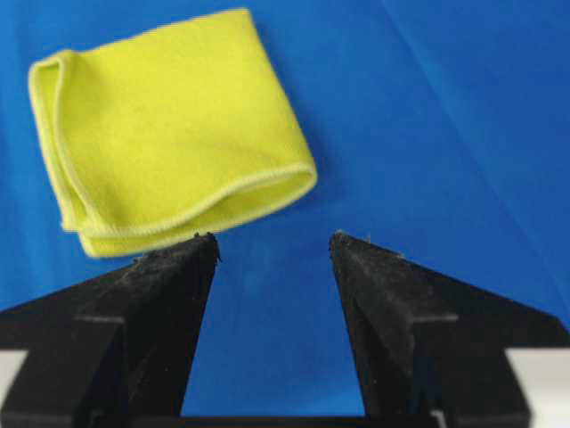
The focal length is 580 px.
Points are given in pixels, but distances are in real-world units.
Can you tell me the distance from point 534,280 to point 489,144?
0.093m

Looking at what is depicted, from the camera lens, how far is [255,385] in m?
0.297

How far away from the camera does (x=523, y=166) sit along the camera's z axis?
0.355 meters

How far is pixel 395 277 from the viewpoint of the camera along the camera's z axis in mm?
109

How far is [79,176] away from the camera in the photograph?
333 millimetres

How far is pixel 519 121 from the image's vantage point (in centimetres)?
37.2

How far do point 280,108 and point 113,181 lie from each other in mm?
108

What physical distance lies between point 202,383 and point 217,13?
24.8 centimetres

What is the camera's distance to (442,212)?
341 mm

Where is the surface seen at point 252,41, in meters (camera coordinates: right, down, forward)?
(-0.019, -0.121, 0.389)

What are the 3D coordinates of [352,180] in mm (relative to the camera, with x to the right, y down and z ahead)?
(43, -25, 354)

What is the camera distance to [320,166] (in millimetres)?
359

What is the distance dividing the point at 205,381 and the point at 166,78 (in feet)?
0.639

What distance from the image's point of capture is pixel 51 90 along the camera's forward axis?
1.190 feet

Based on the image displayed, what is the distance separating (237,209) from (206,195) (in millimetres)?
22

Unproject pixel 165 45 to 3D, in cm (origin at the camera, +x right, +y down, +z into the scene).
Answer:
(-7.7, -11.8, 38.6)

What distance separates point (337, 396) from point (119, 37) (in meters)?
0.292

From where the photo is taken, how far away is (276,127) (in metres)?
0.343
